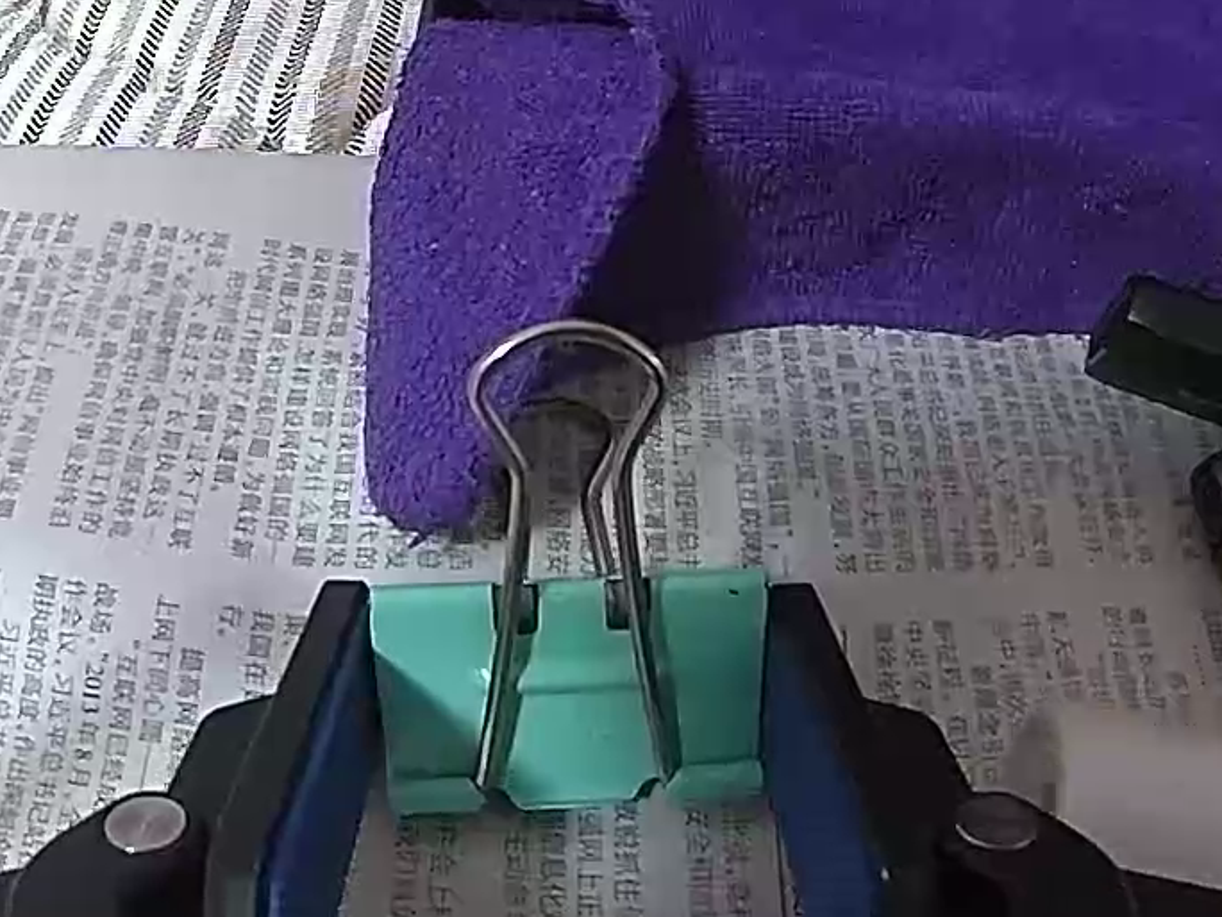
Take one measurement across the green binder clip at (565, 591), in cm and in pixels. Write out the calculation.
True size ≈ 5.1 cm
Opposite edges: (552, 323), (577, 806)
Size in the image = √((577 - 552)² + (806 - 323)²) = 484 px
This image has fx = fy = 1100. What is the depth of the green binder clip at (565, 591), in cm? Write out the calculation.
Distance = focal length · true size / size in the image = 1100 · 5.1 / 484 = 11.6 cm
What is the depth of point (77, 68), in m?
0.20
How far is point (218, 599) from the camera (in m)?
0.12
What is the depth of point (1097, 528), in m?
0.13
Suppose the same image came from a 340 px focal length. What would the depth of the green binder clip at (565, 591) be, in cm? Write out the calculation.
Distance = focal length · true size / size in the image = 340 · 5.1 / 484 = 3.6 cm
